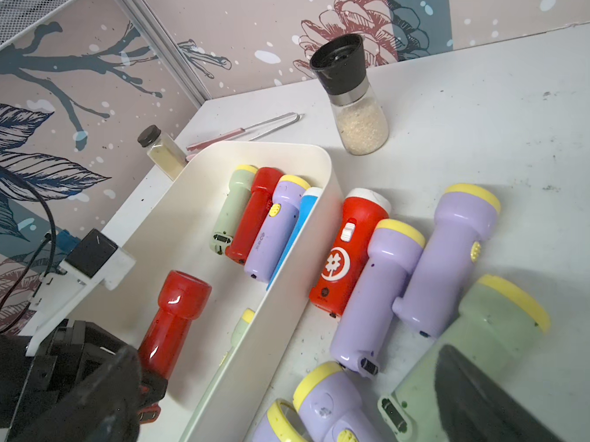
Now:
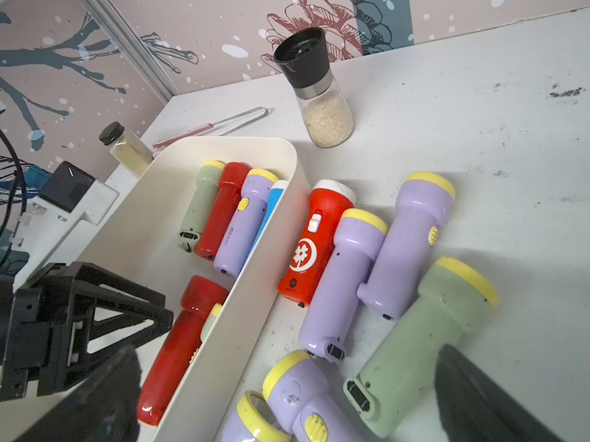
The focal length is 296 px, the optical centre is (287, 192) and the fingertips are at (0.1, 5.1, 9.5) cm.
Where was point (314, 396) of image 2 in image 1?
[347, 411]
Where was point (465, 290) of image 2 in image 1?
[513, 311]
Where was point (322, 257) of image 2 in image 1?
[356, 267]
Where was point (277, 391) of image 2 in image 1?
[309, 403]
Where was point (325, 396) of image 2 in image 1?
[357, 411]
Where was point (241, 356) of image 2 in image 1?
[270, 362]
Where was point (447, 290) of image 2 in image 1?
[493, 311]
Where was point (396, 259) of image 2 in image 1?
[435, 274]
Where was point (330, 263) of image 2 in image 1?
[364, 274]
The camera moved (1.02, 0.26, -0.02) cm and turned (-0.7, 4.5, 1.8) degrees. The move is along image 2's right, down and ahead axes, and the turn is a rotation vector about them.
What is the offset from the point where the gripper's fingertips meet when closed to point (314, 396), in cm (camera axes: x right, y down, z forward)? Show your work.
Same point in image 1: (347, 411)
Lens distortion: small
Corrected for the turn = (347, 411) rotated by (0.7, -4.5, -1.8) degrees = (329, 401)
Parallax in x = 329 - 314 = 15 px
Pixels from centre = 329 - 287 = 42 px
Depth = (focal length * move right - pixels from centre * move ahead) / parallax = (296 * 1.02 - 42 * (-0.02)) / 15 = (301.92 - (-0.84)) / 15 = 302.76 / 15 = 20.2 cm
Right of the camera ≈ 1.9 cm
Down from the camera ≈ 13.1 cm
Offset = (right, down, depth) - fingertips = (1.9, 13.1, 20.2) - (0.1, 5.1, 9.5) = (1.8, 8.0, 10.7) cm
Would closing now pinch that exact spot? no
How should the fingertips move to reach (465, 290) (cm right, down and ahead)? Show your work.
Same point in image 1: (513, 311)
Lens distortion: small
Corrected for the turn = (513, 311) rotated by (0.7, -4.5, -1.8) degrees = (481, 294)
Parallax in x = 481 - 465 = 16 px
Pixels from centre = 481 - 287 = 194 px
Depth = (focal length * move right - pixels from centre * move ahead) / parallax = (296 * 1.02 - 194 * (-0.02)) / 16 = (301.92 - (-3.88)) / 16 = 305.8 / 16 = 19.1 cm
Right of the camera ≈ 11.5 cm
Down from the camera ≈ 5.9 cm
Offset = (right, down, depth) - fingertips = (11.5, 5.9, 19.1) - (0.1, 5.1, 9.5) = (11.4, 0.8, 9.6) cm
Would closing now pinch that exact spot? no
